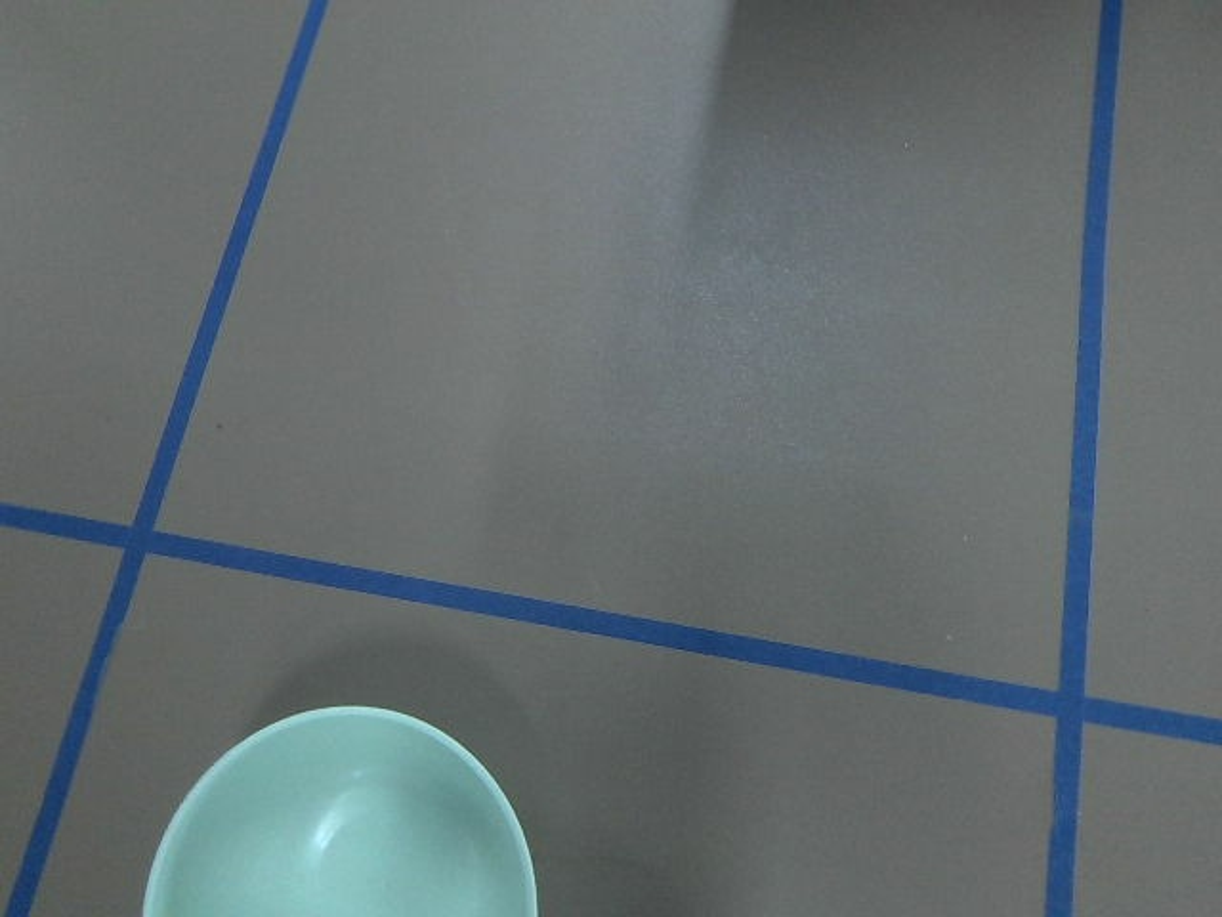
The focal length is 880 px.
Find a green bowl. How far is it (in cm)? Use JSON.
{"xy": [350, 810], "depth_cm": 35.2}
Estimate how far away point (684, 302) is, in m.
0.406
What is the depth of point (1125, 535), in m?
0.368
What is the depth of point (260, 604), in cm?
38.2
